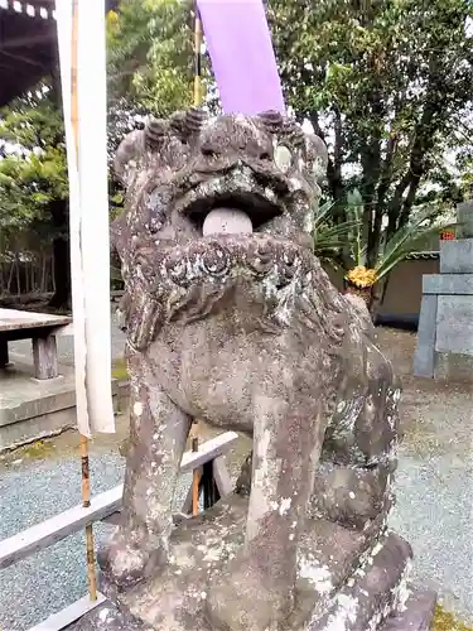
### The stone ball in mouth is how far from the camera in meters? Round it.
1.5 metres

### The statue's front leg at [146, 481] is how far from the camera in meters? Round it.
1.6 metres

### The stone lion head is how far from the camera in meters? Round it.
1.5 metres

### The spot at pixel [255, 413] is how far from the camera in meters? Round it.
1.5 metres

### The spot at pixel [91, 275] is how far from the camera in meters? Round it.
1.8 metres

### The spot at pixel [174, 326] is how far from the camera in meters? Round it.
1.5 metres

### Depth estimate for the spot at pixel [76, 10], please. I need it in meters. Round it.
1.7 metres

